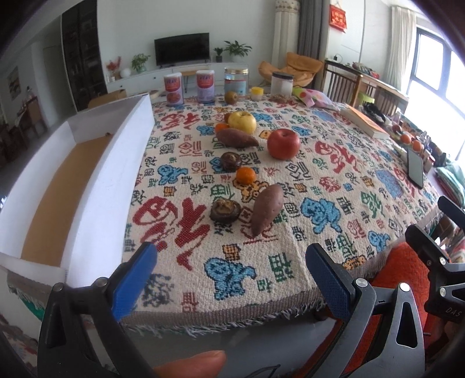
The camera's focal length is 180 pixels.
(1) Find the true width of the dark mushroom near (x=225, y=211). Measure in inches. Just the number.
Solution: 1.6
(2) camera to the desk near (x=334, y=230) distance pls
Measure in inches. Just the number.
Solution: 9.5
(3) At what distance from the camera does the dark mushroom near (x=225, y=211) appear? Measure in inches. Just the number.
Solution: 9.4
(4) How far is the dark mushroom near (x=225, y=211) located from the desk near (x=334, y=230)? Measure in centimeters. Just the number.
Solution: 17.2
